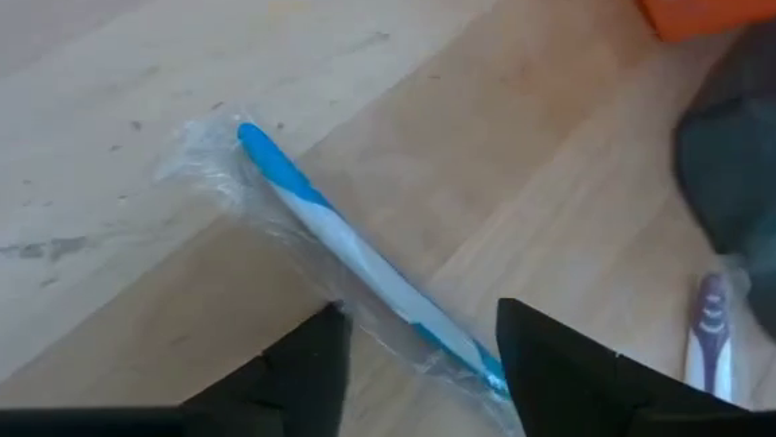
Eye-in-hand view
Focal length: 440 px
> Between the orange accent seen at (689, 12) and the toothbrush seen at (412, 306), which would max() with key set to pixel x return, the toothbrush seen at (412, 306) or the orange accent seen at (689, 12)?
the orange accent
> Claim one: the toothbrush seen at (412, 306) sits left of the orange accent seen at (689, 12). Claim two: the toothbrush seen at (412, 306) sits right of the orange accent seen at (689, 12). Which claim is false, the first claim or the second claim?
the second claim
